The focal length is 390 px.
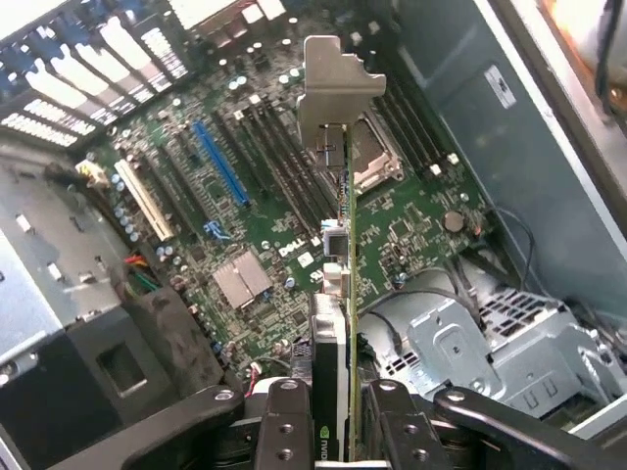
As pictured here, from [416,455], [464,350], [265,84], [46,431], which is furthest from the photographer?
[265,84]

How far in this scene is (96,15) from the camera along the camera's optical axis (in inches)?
10.21

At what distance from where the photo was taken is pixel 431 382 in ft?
1.039

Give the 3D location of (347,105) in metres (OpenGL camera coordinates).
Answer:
(0.012, 0.046, -0.132)

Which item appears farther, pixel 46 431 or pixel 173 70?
pixel 173 70

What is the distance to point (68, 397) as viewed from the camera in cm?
23.3

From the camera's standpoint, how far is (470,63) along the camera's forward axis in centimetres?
29.0

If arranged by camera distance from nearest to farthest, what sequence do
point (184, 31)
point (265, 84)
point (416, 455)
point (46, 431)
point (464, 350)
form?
point (416, 455) < point (46, 431) < point (464, 350) < point (184, 31) < point (265, 84)

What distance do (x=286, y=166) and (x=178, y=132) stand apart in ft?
0.356

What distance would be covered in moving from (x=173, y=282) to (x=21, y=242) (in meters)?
0.143

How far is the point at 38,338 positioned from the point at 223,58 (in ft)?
0.938

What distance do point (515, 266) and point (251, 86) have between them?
0.326 meters

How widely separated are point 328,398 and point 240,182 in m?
0.286

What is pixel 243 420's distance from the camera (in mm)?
96

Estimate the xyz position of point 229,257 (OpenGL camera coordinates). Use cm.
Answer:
(-8.1, -1.7, -37.9)

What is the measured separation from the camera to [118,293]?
310mm

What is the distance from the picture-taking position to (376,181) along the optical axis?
37.8 cm

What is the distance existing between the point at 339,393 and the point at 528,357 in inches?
9.91

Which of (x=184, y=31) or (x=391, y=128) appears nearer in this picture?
(x=184, y=31)

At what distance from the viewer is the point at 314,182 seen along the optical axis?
1.234 ft

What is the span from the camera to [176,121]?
377mm

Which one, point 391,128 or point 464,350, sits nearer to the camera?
point 464,350

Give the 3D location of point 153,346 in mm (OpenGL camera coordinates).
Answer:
(-112, -75, -270)
